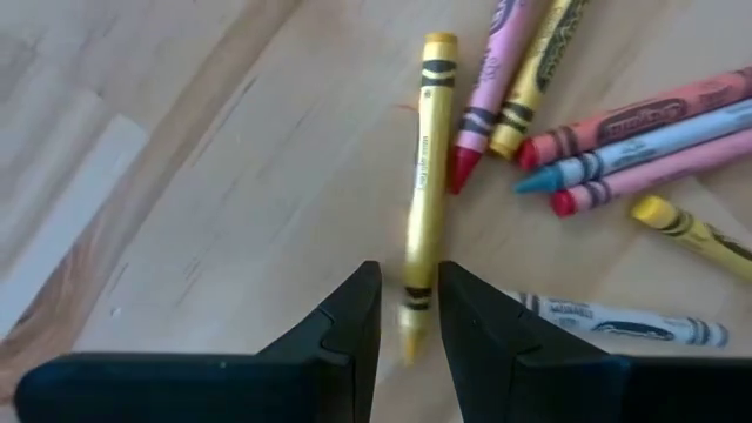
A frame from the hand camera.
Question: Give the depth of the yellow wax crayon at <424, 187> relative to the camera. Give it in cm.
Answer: Around 10.2 cm.

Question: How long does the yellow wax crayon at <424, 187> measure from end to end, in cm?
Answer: Around 9.2 cm.

